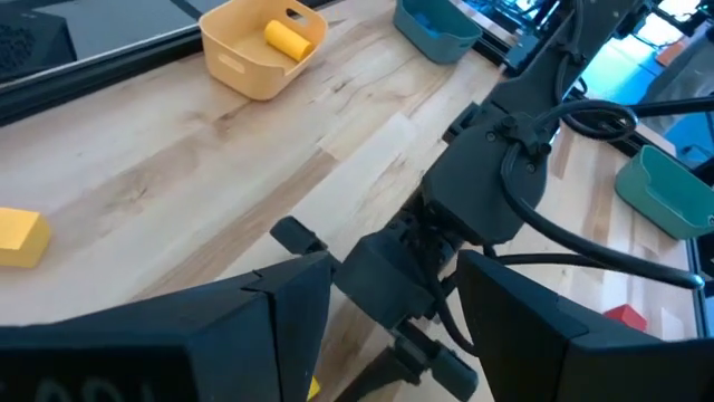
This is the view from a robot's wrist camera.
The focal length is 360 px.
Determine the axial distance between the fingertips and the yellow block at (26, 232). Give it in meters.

0.121 meters

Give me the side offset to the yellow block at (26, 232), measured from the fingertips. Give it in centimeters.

23.5 centimeters to the left

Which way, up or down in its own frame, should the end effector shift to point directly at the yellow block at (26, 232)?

down

